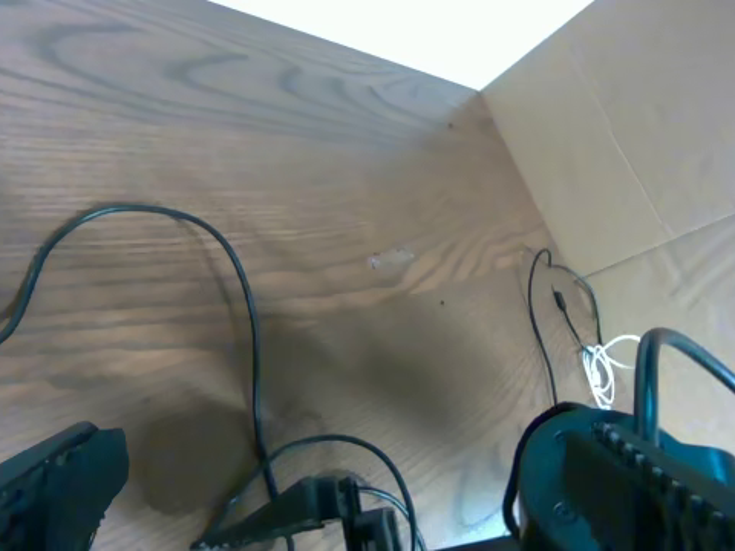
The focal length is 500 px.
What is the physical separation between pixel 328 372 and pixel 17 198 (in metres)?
0.253

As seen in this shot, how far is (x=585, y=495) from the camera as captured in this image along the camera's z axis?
0.090 meters

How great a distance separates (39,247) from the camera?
0.291 metres

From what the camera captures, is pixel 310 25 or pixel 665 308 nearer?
pixel 310 25

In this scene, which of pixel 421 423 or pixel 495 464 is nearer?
pixel 421 423

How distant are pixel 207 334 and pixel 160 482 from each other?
102mm

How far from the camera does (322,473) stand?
0.370 meters

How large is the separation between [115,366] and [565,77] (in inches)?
34.49

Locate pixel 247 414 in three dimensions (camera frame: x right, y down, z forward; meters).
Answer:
(-0.085, 0.097, 0.346)

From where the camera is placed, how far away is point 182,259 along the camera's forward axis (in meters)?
0.359

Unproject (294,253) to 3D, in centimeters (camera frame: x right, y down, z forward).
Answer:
(-6.6, -2.0, 44.4)

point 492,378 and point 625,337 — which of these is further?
point 625,337

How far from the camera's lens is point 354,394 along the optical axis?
1.393 feet

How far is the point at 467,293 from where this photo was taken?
63.3cm

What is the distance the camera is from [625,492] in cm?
7.7

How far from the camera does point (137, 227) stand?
0.343 m

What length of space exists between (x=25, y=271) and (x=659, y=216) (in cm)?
87.5
